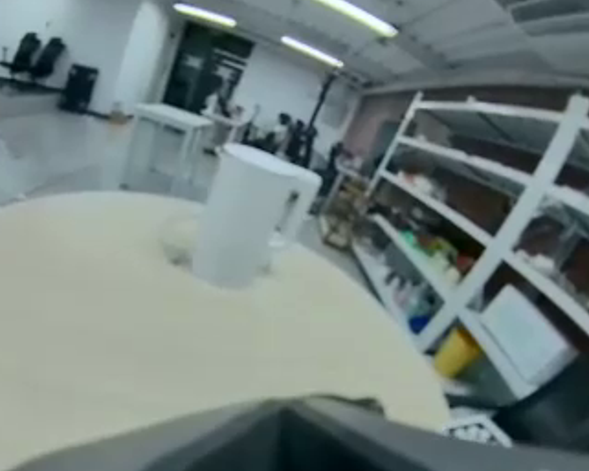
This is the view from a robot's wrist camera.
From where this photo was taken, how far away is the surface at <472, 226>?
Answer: 155.1 centimeters.
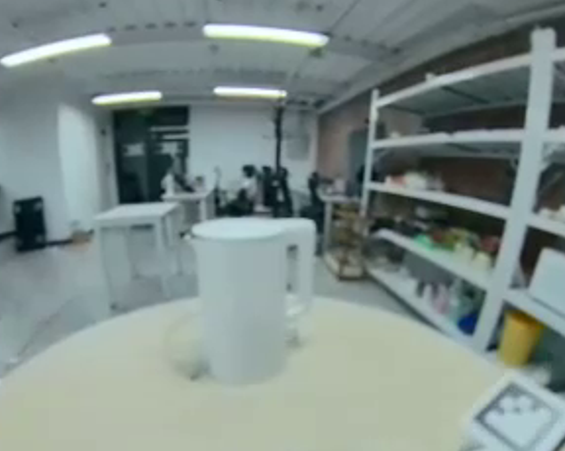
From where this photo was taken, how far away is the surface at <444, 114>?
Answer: 257.0 centimeters.
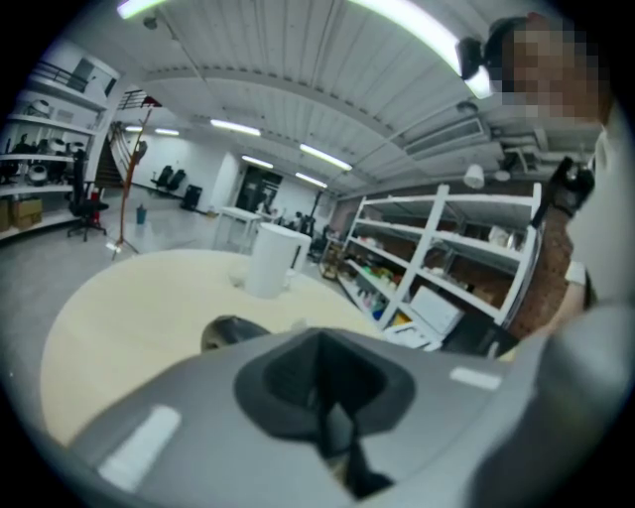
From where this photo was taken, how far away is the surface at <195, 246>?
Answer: 204.1 centimeters.
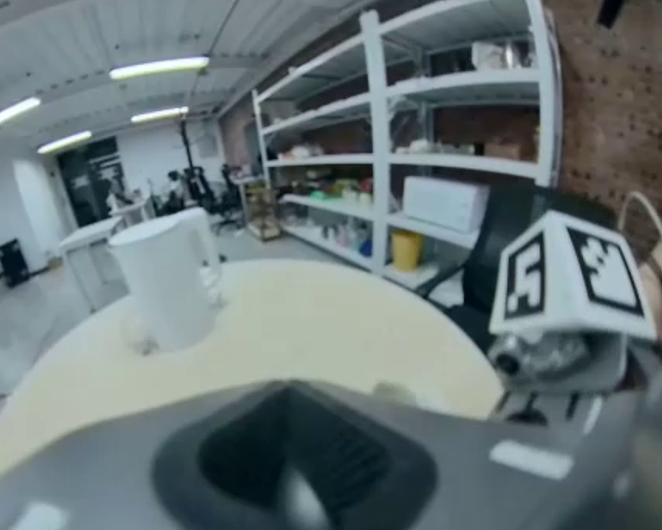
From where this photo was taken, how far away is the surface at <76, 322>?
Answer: 136.2 centimeters.
